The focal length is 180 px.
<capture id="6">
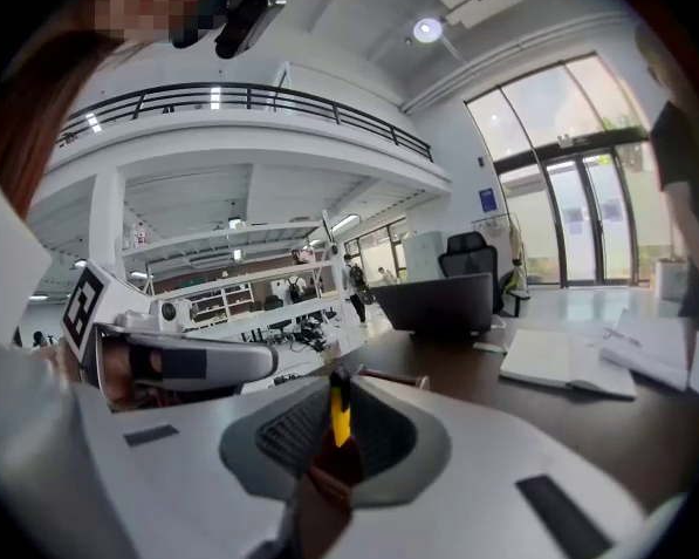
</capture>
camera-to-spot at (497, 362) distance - 1.0 ft
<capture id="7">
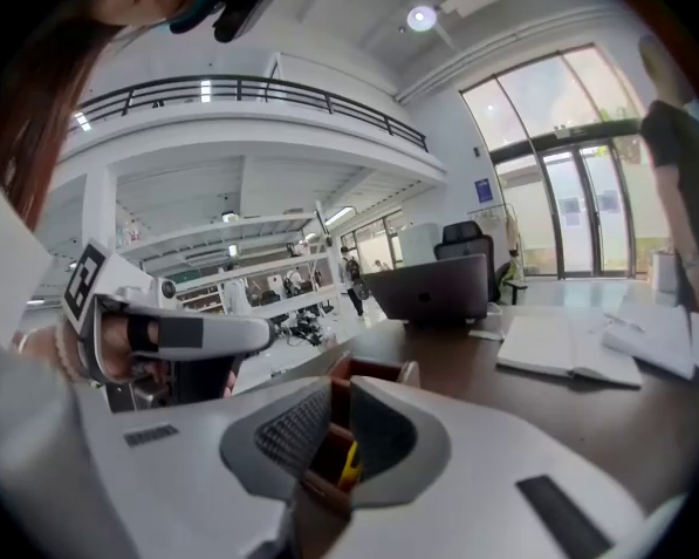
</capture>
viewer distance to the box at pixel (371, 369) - 0.7 ft
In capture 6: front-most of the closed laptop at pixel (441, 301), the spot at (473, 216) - the closed laptop at pixel (441, 301)
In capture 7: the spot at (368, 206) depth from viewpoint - 16.6 ft
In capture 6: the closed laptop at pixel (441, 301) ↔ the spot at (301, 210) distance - 12.3 ft
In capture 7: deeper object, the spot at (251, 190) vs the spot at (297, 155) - the spot at (251, 190)
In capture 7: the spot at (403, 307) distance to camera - 1.6 ft
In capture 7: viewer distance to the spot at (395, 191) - 14.0 ft
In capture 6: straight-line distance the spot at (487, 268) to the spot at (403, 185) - 9.7 ft
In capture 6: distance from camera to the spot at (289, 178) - 7.7 ft
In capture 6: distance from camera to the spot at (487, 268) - 4.2 ft
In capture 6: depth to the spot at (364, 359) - 1.6 ft
